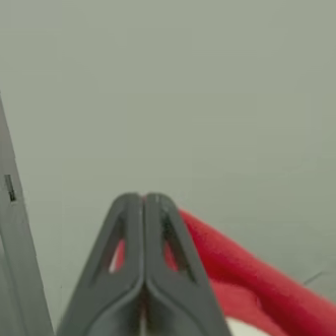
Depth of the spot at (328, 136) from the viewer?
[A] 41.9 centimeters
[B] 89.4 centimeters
B

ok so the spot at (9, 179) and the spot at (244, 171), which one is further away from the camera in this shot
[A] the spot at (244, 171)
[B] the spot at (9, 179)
A

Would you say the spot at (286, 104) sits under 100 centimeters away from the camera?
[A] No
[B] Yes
B

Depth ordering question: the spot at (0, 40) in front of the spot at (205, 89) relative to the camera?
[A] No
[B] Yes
B

